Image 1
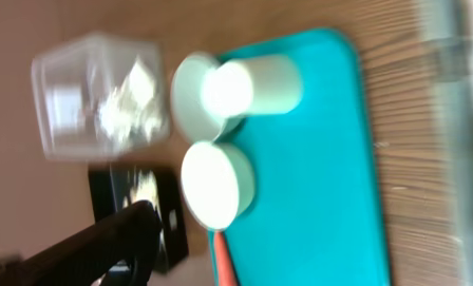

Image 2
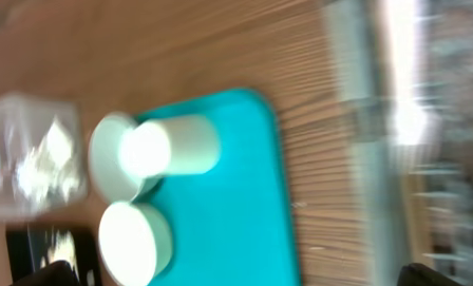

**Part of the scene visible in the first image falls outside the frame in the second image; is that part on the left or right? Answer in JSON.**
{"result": "left"}

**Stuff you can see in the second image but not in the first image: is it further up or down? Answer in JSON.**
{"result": "up"}

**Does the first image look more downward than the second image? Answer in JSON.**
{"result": "yes"}

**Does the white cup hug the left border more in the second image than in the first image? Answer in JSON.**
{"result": "yes"}

